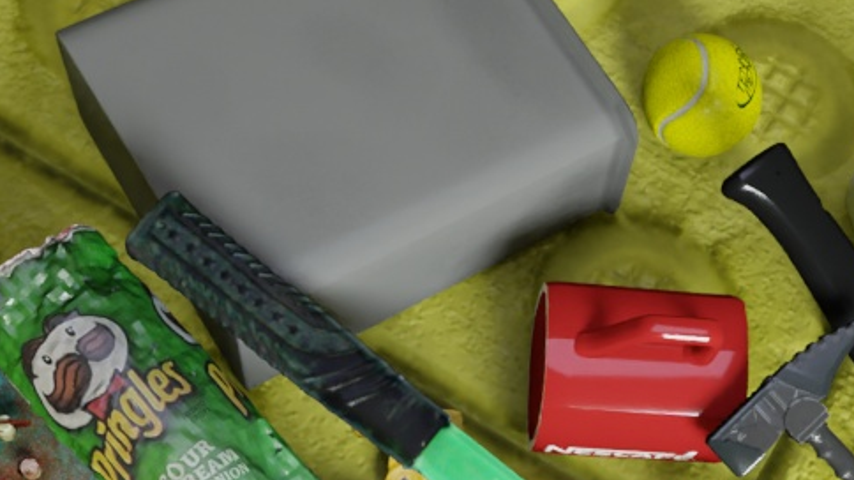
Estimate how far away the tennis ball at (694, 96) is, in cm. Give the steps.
Opposite edges: (702, 33), (702, 158)
Real size ≈ 6.8 cm
Size in the image = 158 − 33 = 125 px
Focal length ≈ 1620 px
Depth = focal length × real size ÷ size in the image = 1620 × 6.8 ÷ 125 = 88.1 cm
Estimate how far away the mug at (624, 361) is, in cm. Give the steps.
Opposite edges: (529, 368), (749, 368)
Real size ≈ 10.5 cm
Size in the image = 749 − 529 = 220 px
Depth = focal length × real size ÷ size in the image = 1620 × 10.5 ÷ 220 = 77.3 cm
